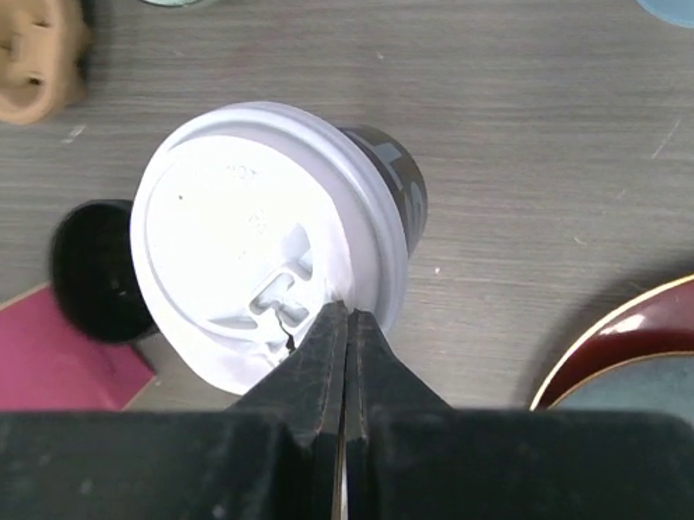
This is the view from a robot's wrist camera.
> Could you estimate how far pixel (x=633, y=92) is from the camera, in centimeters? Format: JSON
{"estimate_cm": 33.6}
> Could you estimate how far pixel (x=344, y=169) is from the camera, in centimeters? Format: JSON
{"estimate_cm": 14.3}
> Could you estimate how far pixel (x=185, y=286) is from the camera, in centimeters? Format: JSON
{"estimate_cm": 16.9}
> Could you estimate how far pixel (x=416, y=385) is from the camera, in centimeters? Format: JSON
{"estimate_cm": 9.0}
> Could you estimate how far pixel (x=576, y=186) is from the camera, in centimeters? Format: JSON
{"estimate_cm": 35.3}
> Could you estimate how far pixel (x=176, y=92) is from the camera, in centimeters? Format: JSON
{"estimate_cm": 41.3}
